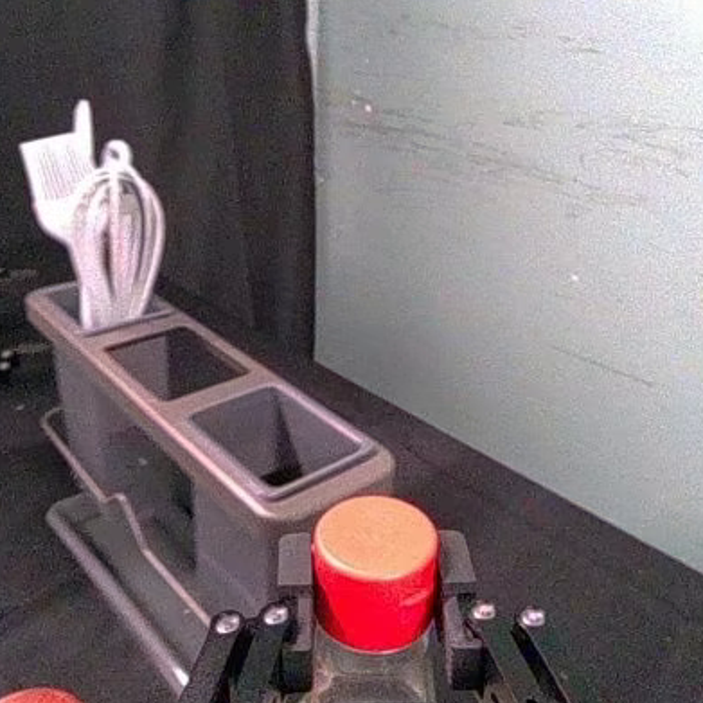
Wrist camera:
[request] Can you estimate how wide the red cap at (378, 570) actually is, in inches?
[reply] 0.8in
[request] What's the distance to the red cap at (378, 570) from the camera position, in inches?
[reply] 4.4in
